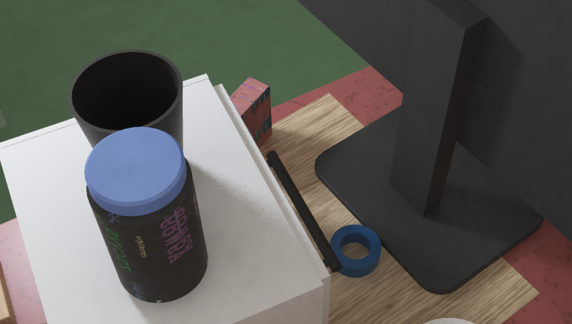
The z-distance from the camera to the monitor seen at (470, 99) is 68.5 centimeters.
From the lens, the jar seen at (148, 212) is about 47.9 centimeters away.
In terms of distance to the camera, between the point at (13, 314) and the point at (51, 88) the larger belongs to the point at (51, 88).
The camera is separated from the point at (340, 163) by 86.1 centimeters.
